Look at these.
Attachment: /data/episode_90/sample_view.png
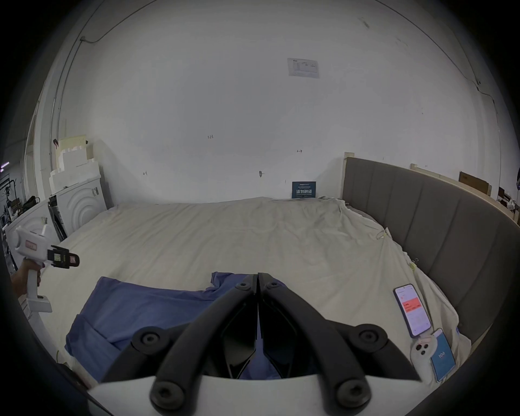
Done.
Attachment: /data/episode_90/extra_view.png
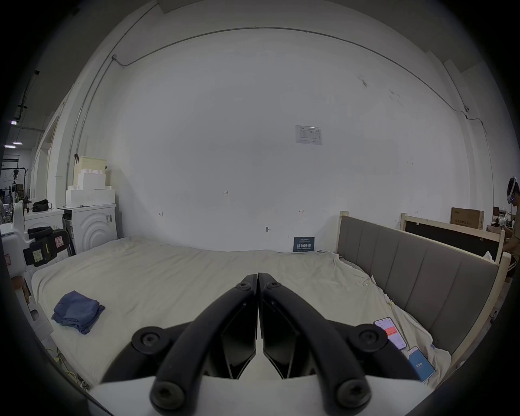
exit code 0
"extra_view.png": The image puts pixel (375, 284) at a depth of 54.7cm.
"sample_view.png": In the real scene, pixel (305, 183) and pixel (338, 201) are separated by 27.3cm, point to point.
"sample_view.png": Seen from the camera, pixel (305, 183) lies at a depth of 106.4cm.
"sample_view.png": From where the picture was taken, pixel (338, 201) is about 89.1cm away.
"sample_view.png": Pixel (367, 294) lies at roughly 29.6cm from the camera.
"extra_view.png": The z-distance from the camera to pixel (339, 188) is 117.7cm.
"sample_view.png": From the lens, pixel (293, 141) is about 96.2cm away.
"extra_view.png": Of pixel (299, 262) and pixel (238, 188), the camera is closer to pixel (299, 262).
